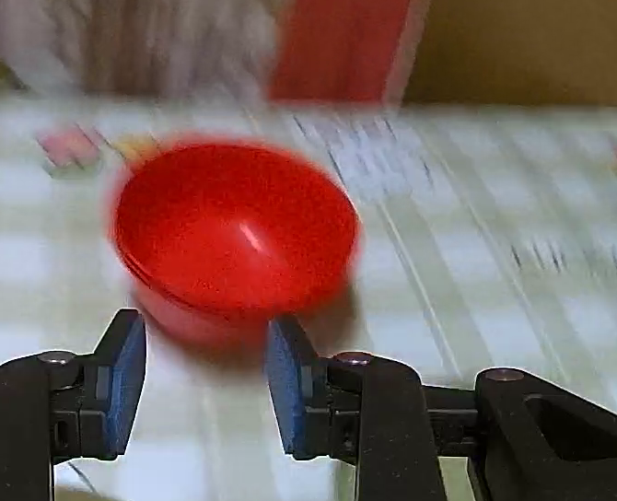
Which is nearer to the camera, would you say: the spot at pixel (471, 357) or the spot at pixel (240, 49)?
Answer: the spot at pixel (471, 357)
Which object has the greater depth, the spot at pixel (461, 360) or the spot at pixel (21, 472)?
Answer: the spot at pixel (461, 360)
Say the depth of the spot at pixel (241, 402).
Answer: around 30.7 centimetres
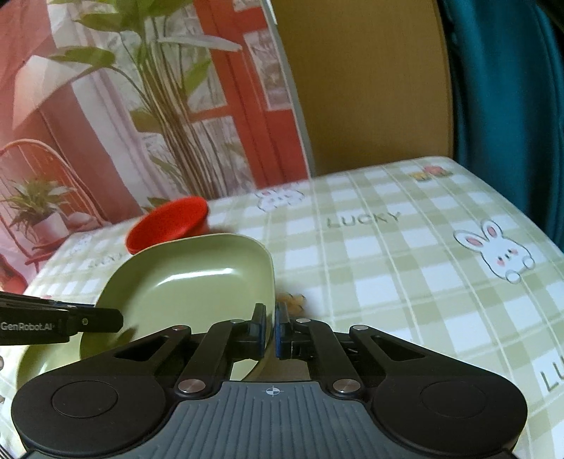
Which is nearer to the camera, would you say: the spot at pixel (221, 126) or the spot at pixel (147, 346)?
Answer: the spot at pixel (147, 346)
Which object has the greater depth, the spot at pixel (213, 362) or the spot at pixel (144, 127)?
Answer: the spot at pixel (144, 127)
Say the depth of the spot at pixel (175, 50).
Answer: around 33.6 centimetres
